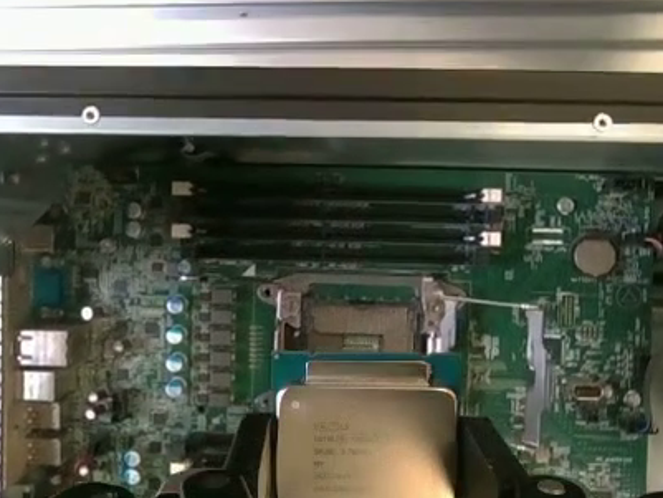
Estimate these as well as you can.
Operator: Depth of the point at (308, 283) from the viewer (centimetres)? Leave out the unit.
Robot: 32.6
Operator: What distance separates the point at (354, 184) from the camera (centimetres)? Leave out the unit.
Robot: 32.5
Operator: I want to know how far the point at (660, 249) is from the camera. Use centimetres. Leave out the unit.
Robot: 32.6
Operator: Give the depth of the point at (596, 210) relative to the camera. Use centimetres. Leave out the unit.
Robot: 32.5
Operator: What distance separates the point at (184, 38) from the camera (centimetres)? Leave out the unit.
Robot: 17.9
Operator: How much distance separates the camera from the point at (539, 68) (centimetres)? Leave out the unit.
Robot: 17.7
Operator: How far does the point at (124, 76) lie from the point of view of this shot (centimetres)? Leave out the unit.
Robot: 17.7
